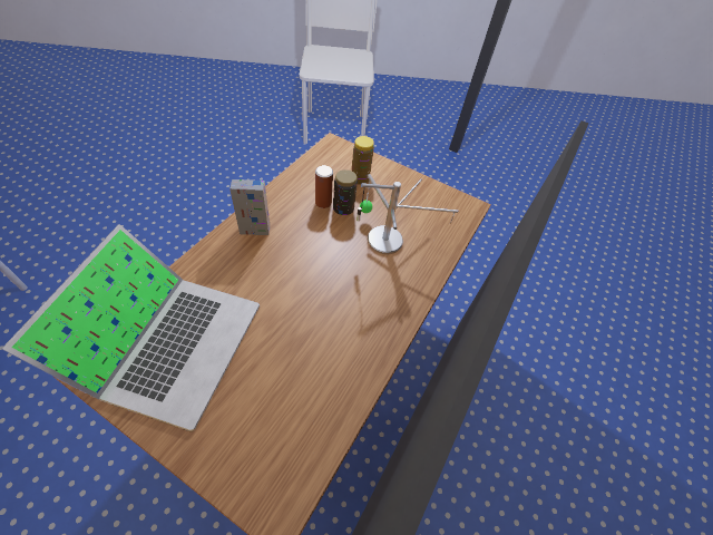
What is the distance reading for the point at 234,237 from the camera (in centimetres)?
115.2

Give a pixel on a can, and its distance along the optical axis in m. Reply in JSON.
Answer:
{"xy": [323, 186], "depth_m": 1.180}

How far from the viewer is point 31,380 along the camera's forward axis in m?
1.564

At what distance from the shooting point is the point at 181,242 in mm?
2047

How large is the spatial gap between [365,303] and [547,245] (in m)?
1.634

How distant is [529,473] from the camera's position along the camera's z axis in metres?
1.518

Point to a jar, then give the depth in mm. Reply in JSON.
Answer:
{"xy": [344, 192], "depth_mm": 1162}

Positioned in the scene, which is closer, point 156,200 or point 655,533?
point 655,533

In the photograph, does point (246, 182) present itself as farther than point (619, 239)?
No

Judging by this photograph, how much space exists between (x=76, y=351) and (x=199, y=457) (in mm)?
337

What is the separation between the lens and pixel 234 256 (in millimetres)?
1111

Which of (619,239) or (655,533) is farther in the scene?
(619,239)

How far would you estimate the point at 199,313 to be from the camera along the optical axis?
979mm

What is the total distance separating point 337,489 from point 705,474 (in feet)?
4.849

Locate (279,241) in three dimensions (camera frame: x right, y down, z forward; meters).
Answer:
(-0.229, -0.077, 1.159)

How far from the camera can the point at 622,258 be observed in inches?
88.82

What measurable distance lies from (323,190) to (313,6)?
175.4cm

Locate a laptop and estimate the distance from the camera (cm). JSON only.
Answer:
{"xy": [136, 333], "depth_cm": 91.9}

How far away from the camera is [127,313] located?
906mm

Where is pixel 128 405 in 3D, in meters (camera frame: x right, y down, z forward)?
(-0.485, 0.293, 0.835)
